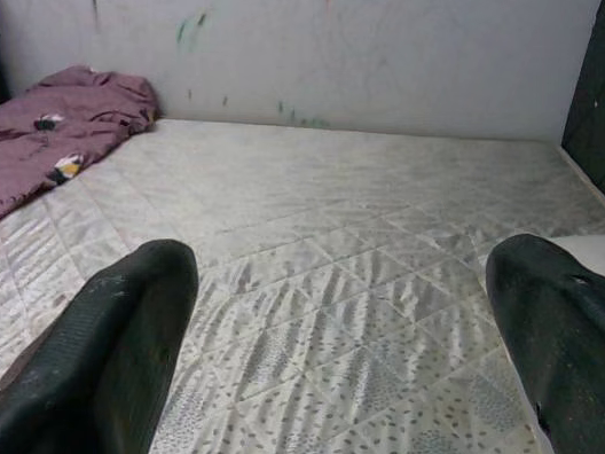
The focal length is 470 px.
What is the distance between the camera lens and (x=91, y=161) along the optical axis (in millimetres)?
1192

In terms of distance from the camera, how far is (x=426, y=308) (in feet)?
2.267

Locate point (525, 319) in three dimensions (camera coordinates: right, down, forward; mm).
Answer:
(42, 17, 85)

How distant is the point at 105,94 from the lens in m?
1.420

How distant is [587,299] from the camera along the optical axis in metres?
0.069

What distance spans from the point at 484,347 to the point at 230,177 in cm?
71.0

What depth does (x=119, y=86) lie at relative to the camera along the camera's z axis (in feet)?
4.759

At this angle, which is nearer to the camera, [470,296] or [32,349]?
[32,349]

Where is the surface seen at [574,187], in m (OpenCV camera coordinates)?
(0.622, -0.090, 1.042)

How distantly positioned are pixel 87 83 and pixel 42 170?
481mm

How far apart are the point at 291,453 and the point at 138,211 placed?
2.120 ft

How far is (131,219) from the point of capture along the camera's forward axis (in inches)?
37.23

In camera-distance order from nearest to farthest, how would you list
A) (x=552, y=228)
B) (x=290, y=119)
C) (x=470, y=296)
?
(x=470, y=296), (x=552, y=228), (x=290, y=119)

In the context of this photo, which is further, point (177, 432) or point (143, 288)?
point (177, 432)

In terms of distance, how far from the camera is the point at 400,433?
1.664 feet

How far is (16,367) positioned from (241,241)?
797 mm

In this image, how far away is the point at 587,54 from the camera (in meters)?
1.164

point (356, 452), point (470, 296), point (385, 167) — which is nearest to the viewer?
point (356, 452)

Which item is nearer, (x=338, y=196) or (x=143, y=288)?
(x=143, y=288)

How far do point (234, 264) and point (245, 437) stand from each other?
1.116 ft

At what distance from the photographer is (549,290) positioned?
77 mm

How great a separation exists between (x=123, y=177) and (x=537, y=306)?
1.157 metres

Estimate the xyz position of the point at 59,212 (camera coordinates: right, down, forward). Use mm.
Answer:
(-504, -29, 977)
